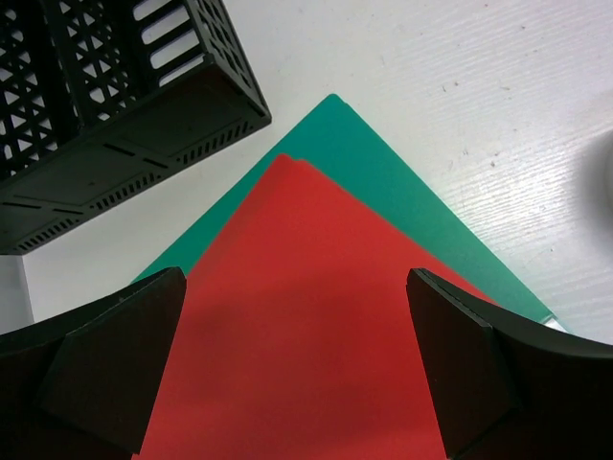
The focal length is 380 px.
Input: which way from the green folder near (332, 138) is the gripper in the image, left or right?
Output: Left
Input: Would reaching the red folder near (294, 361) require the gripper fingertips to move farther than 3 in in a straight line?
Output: Yep
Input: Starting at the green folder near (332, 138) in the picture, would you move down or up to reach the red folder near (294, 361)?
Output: Down
